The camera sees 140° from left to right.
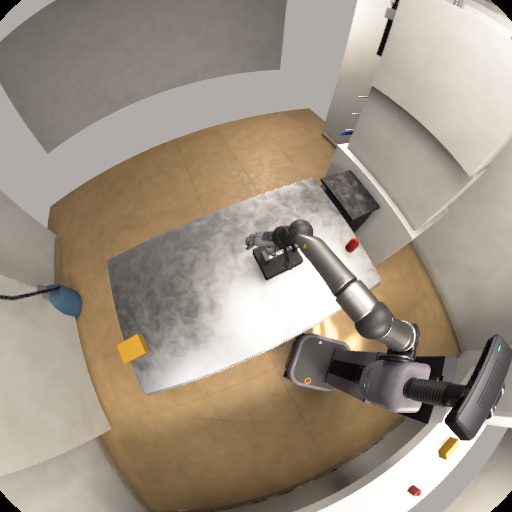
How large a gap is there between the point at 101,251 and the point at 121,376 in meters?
1.304

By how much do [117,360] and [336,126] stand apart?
3661 millimetres

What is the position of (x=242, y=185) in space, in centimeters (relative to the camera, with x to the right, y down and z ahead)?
(-14.6, -76.2, 217.4)

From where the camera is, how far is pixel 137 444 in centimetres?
114.0

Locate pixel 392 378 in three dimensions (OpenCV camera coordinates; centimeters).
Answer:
(40.1, 36.0, 44.9)

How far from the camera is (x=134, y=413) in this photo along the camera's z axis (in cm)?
127.2

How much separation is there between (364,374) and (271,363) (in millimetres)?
1067

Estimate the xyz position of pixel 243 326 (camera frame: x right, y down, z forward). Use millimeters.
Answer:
(-52, 293, 835)

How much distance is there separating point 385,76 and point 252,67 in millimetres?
4450

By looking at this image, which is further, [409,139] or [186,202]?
[186,202]

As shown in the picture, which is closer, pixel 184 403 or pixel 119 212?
pixel 184 403

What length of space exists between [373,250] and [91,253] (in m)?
2.865

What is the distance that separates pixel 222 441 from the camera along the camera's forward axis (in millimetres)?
1242

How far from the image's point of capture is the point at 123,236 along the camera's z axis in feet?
6.275

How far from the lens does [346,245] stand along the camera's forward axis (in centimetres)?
96.8

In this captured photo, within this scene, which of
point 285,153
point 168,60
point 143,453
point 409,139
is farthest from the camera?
point 168,60

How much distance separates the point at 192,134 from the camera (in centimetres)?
254.0

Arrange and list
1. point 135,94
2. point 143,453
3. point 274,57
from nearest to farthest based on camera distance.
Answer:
1. point 143,453
2. point 135,94
3. point 274,57

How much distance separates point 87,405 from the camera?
3.461ft

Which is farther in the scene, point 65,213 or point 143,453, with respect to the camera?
point 65,213

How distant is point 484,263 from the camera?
109.3cm

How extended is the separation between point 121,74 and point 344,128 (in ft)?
13.957

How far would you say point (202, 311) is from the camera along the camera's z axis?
85.2 centimetres
